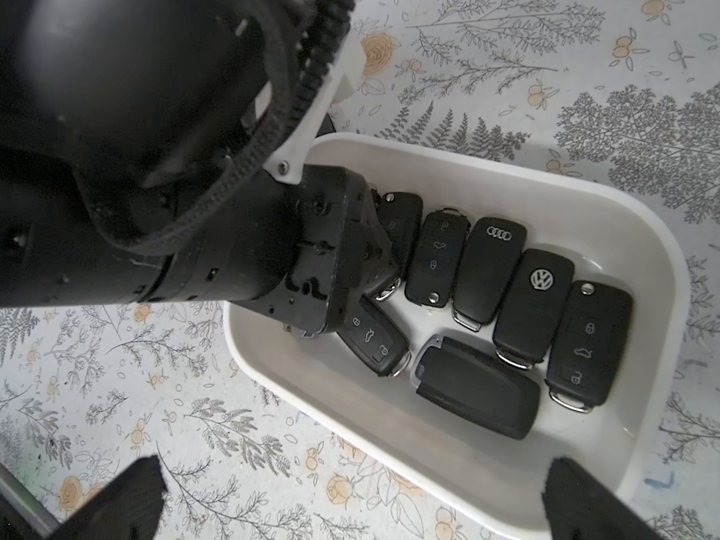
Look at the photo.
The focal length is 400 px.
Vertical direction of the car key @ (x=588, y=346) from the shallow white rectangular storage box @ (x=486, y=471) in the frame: up
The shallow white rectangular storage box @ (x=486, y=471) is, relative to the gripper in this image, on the right.
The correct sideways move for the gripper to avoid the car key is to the left.
